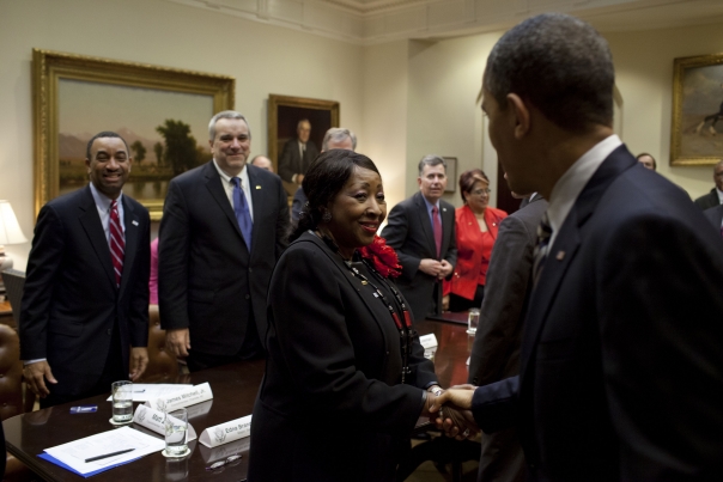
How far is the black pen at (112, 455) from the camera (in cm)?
207.1
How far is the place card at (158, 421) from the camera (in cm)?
232.0
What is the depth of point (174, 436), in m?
2.070
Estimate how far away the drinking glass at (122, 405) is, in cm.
238.3
